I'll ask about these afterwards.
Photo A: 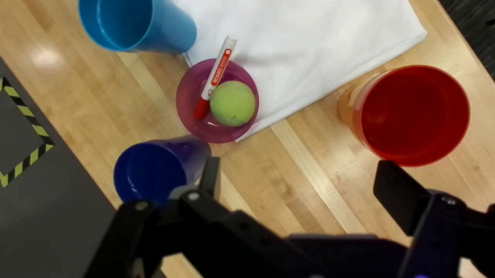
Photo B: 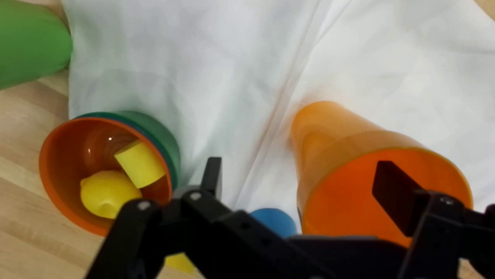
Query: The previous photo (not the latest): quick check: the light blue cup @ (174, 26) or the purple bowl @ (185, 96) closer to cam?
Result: The light blue cup.
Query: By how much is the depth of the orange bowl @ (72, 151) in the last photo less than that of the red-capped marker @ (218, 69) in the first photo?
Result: 106 mm.
